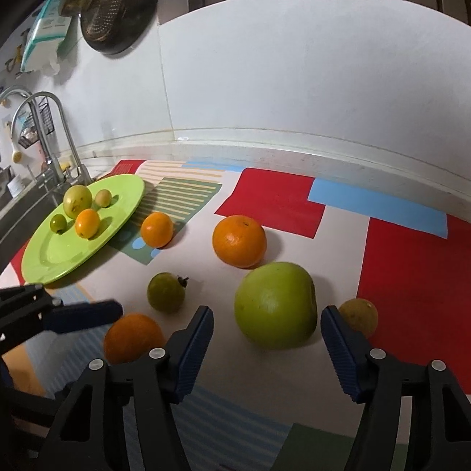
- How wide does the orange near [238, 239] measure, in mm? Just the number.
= 42
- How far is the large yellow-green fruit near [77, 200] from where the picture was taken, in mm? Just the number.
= 215
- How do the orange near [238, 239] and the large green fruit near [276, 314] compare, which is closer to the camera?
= large green fruit
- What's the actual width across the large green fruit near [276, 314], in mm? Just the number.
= 43
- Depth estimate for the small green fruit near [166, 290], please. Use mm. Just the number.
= 136
